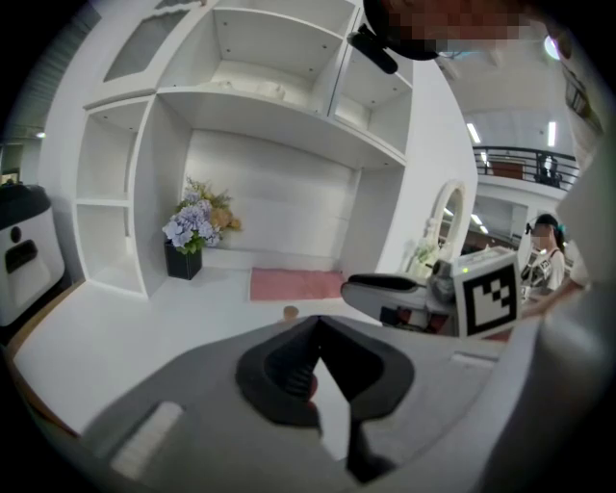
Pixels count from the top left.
[INFO] the container at [290, 313] distance from viewpoint: 0.26 m
[INFO] distance camera to the spot at [310, 234]: 0.60 m
[INFO] closest between the spot at [315, 324] and the spot at [217, 159]: the spot at [315, 324]
[INFO] estimated depth of the spot at [369, 121]: 0.49 m
[INFO] the spot at [306, 137] z distance from camera: 0.36 m
